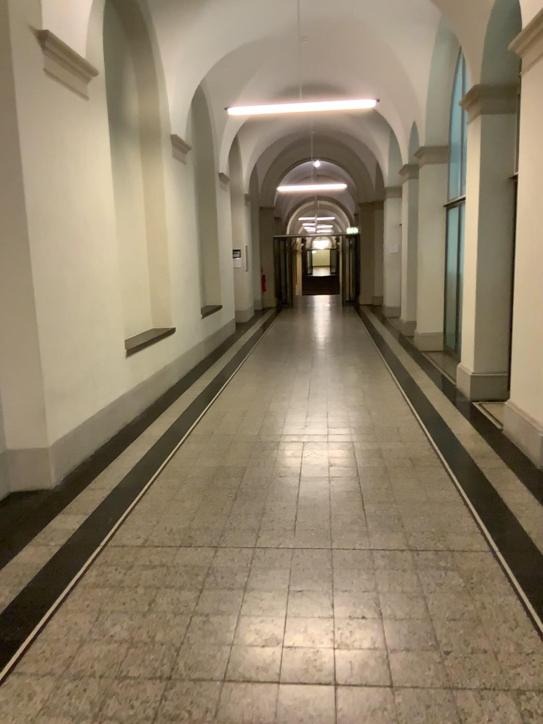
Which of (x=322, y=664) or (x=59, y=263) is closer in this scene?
(x=322, y=664)

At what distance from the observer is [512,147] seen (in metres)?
4.70

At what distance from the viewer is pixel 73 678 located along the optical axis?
7.15 feet

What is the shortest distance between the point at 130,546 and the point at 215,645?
3.30ft

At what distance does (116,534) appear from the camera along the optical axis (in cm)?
334

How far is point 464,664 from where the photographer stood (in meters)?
2.21

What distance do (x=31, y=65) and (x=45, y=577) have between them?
3.19 m

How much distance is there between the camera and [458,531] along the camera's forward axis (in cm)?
325

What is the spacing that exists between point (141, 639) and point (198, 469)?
194cm

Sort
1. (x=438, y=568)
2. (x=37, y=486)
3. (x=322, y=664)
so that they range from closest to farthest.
(x=322, y=664) < (x=438, y=568) < (x=37, y=486)

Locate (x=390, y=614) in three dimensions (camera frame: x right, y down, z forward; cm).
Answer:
(51, 110, 253)

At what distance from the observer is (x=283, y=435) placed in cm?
499

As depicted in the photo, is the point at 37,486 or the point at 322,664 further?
the point at 37,486

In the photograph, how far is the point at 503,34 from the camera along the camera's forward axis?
14.6 feet

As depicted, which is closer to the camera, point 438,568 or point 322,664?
point 322,664

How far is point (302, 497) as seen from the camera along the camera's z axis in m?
3.78

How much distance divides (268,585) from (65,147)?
3438mm

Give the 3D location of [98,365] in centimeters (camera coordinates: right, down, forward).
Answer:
(-139, 9, 485)

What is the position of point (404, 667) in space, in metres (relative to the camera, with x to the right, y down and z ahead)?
(0.50, 1.16, 2.20)

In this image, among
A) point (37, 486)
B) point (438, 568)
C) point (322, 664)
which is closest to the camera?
point (322, 664)

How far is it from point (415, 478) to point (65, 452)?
251cm

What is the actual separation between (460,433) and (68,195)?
11.9 feet

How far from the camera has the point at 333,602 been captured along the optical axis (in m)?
2.62
